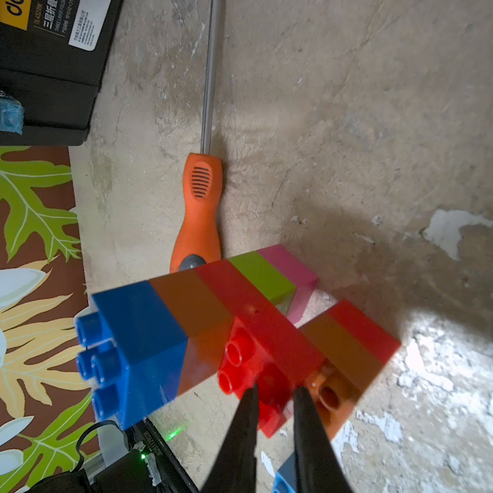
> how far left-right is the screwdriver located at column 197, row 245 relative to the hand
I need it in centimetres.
5.1 cm left
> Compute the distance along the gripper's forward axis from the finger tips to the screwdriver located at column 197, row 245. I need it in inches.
3.8 in
